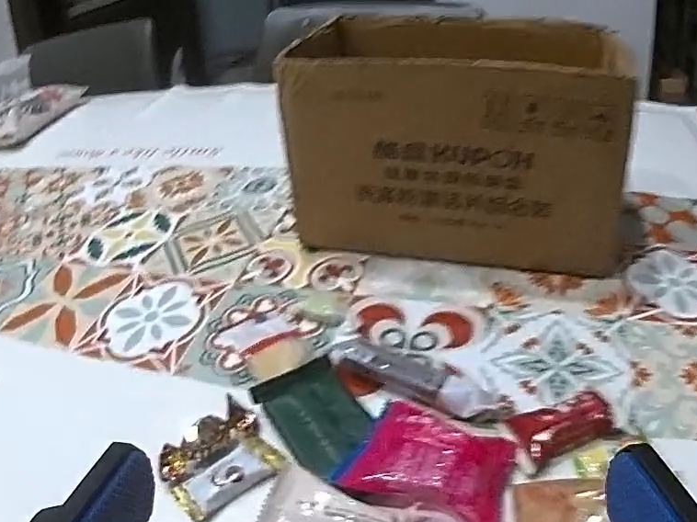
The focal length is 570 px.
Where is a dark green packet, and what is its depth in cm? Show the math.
Position in the image: (313, 411)
Edge pixels: (282, 445), (350, 392)
Size in pixels = √((350 − 282)² + (445 − 392)²) = 86 px
Physical size ≈ 4.6 cm
Depth = focal length × physical size ÷ size in pixels = 570 × 4.6 ÷ 86 = 30.5 cm
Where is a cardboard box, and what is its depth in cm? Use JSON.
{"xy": [455, 143], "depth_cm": 34.6}
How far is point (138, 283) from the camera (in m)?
0.414
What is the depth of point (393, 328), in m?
0.358
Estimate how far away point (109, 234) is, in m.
0.481
